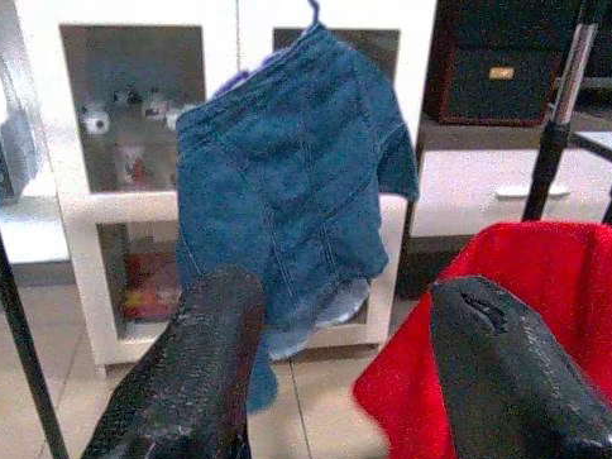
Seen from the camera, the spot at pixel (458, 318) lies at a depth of 8.4 cm.
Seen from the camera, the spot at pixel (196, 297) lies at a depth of 8.3 cm.
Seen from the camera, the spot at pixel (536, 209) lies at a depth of 68.3 cm.
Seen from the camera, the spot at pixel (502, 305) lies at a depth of 8.1 cm.
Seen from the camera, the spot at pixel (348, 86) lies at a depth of 55.8 cm.
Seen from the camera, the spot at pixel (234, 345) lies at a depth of 7.3 cm.
